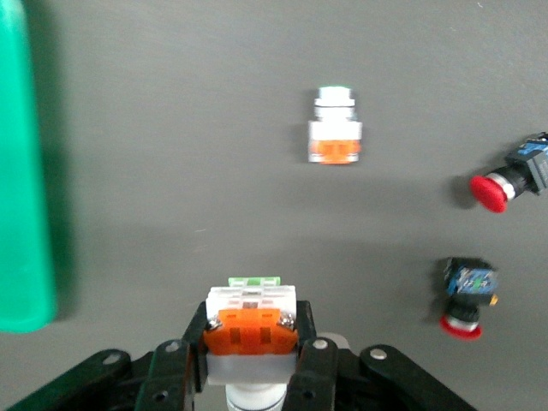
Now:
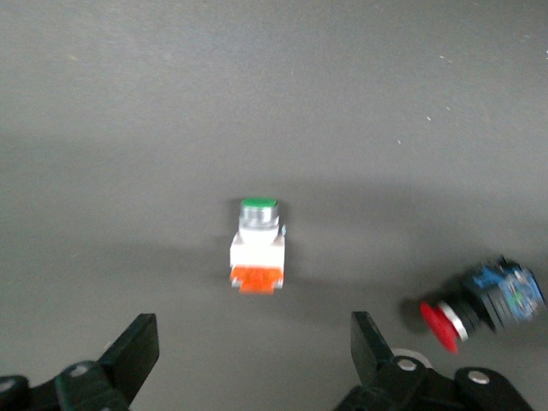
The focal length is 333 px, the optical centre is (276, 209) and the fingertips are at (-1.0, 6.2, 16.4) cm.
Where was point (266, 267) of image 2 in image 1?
[342, 142]
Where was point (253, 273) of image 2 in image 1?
[331, 148]
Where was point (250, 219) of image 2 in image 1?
[327, 99]
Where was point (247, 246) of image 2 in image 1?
[325, 123]
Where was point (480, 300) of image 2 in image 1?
[526, 166]
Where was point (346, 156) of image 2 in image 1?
[406, 44]
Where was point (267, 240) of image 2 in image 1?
[344, 115]
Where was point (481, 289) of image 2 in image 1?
[527, 156]
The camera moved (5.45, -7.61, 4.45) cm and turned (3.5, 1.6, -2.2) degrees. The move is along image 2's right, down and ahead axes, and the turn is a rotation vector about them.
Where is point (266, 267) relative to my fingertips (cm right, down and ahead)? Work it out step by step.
In image 1: (342, 142)
Lens distortion: small
Without the rotation = (342, 142) rotated by (-3.5, -1.6, 2.2) degrees = (334, 166)
Parallax in y = 166 − 267 = -101 px
Pixels from centre = 166 − 209 = -43 px
Depth = (focal length × move down − pixels from centre × move ahead) ÷ parallax = (333 × (-7.61) − (-43) × 4.45) ÷ (-101) = (-2534.13 − (-191.35)) ÷ (-101) = -2342.78 ÷ (-101) = 23.2 cm
Right of the camera = (x − centre x) × depth ÷ focal length = (266 − 276) × 23.2 ÷ 333 = -0.7 cm
Down from the camera = (y − centre y) × depth ÷ focal length = (267 − 209) × 23.2 ÷ 333 = 4.0 cm
Offset = (right, down, depth) − fingertips = (-0.7, 4.0, 23.2) − (-1.0, 6.2, 16.4) = (0.3, -2.2, 6.8) cm
Between the fingers? no
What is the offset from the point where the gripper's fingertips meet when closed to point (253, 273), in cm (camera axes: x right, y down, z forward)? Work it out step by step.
In image 1: (331, 148)
Lens distortion: small
Without the rotation = (331, 148) rotated by (-3.5, -1.6, 2.2) degrees = (323, 171)
Parallax in y = 171 − 273 = -102 px
Pixels from centre = 171 − 209 = -38 px
Depth = (focal length × move down − pixels from centre × move ahead) ÷ parallax = (333 × (-7.61) − (-38) × 4.45) ÷ (-102) = (-2534.13 − (-169.1)) ÷ (-102) = -2365.03 ÷ (-102) = 23.2 cm
Right of the camera = (x − centre x) × depth ÷ focal length = (253 − 276) × 23.2 ÷ 333 = -1.6 cm
Down from the camera = (y − centre y) × depth ÷ focal length = (273 − 209) × 23.2 ÷ 333 = 4.5 cm
Offset = (right, down, depth) − fingertips = (-1.6, 4.5, 23.2) − (-1.0, 6.2, 16.4) = (-0.6, -1.7, 6.8) cm
Between the fingers? no
